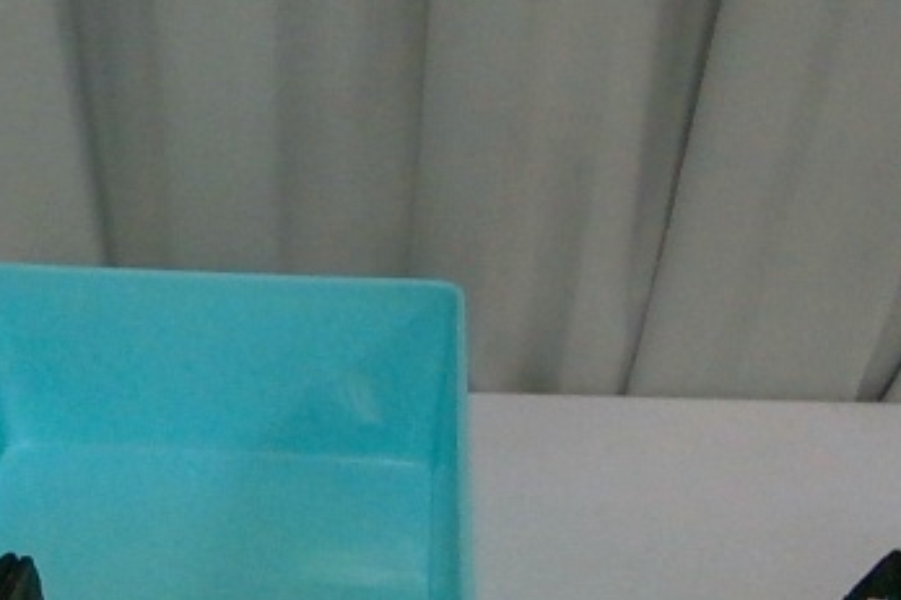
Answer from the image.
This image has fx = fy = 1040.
### how far the turquoise bin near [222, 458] from gripper fingers
Report lengths in meters.
0.439 m

